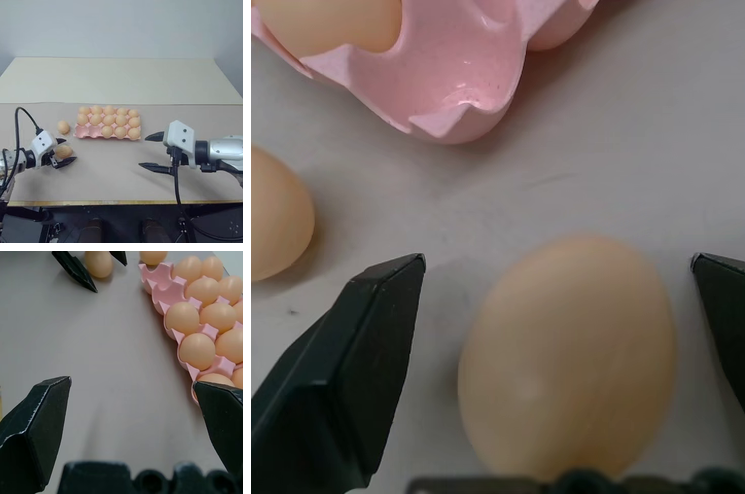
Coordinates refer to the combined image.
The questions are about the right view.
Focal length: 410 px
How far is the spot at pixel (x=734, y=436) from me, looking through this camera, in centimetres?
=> 8.1 cm
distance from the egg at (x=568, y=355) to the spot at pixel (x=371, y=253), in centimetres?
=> 7.6 cm
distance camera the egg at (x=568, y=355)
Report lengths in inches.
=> 2.7 in
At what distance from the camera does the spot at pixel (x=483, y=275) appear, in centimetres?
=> 11.3 cm
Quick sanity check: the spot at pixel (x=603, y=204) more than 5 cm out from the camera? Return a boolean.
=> true
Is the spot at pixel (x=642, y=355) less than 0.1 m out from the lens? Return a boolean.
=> true
